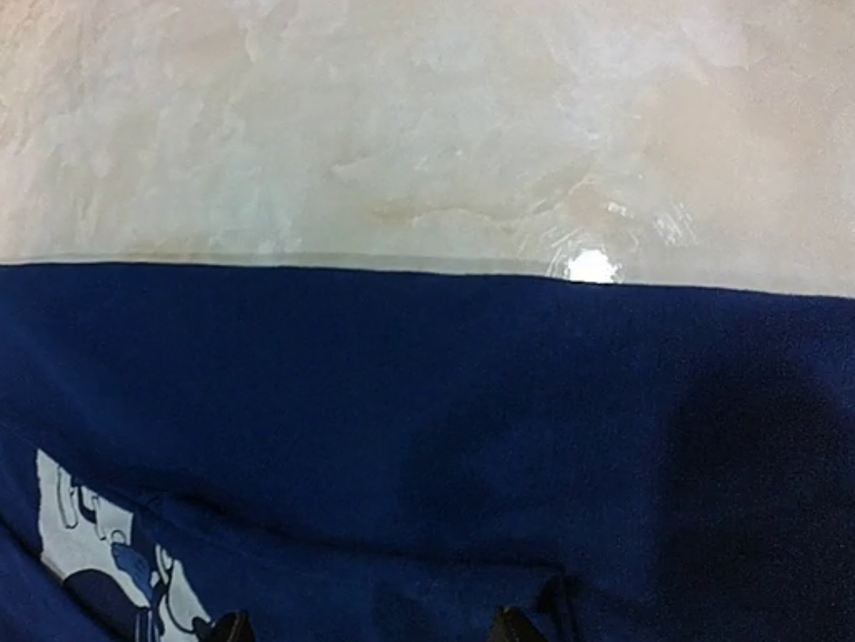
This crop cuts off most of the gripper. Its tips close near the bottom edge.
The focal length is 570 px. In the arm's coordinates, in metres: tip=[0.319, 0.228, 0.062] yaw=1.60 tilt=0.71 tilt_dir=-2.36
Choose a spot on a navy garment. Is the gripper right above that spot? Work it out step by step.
Navy garment: at (374, 457)
Spot straight below the gripper: (465, 565)
Offset right in the picture ≈ -0.026 m
Offset up in the picture ≈ 0.027 m
Picture right, in the arm's axes = (cos(yaw), sin(yaw)) = (cos(1.60), sin(1.60)) = (-0.029, 1.000)
Picture up, in the arm's axes = (-sin(yaw), cos(yaw)) = (-1.000, -0.029)
Move = offset right × picture right + offset up × picture up = -0.026 × (-0.029, 1.000) + 0.027 × (-1.000, -0.029) = (-0.026, -0.027) m
Goal = tip + move = (0.319, 0.228) + (-0.026, -0.027) = (0.293, 0.201) m
Length of the move = √((-0.026)² + (-0.027)²) = 0.037 m
Lined up (within 0.02 m)? 0.037 ≥ 0.02, so no
